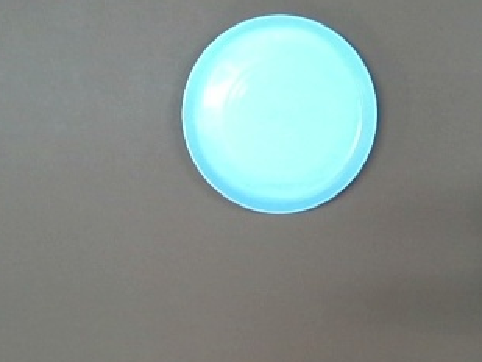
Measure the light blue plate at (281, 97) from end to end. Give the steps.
Physical size ~ 18.6 cm
Opposite edges: (279, 14), (279, 212)
Size in pixels = 212 - 14 = 198 px
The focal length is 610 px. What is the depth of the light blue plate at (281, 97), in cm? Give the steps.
Depth = focal length * physical size / size in pixels = 610 * 18.6 / 198 = 57.3 cm
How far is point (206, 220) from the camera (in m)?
0.612
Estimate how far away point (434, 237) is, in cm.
60.6
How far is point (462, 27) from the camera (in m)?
0.571
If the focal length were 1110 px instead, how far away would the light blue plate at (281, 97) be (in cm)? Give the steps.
Depth = focal length * physical size / size in pixels = 1110 * 18.6 / 198 = 104.3 cm
